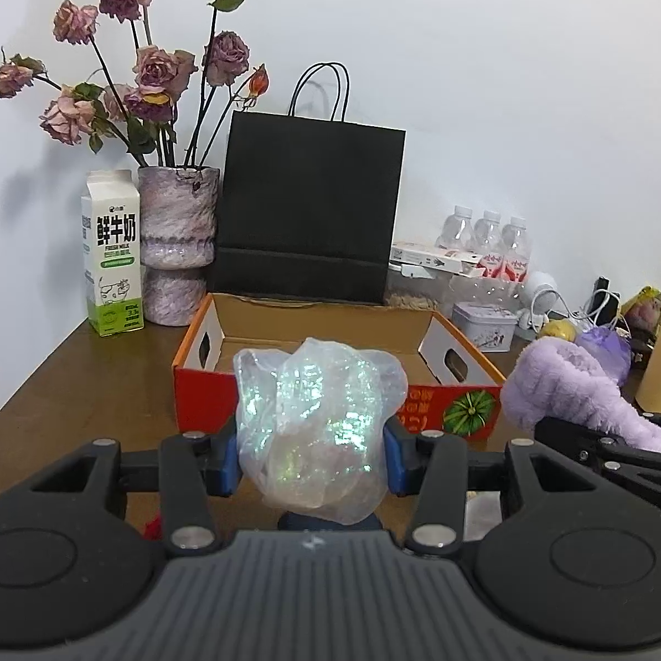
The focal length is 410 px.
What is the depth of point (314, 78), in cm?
60.3
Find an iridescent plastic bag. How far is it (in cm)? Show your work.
Position in the image: (315, 409)
Endpoints: (293, 511), (326, 341)
Size in the image = √((326 − 293)² + (511 − 341)²) = 173 px
Actual size ≈ 5.3 cm
Distance from the camera = focal length × actual size / size in the image = 410 × 5.3 / 173 = 12.6 cm
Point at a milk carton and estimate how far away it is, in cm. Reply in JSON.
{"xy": [112, 220], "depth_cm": 49.7}
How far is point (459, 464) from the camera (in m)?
0.09
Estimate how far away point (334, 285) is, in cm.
60.7
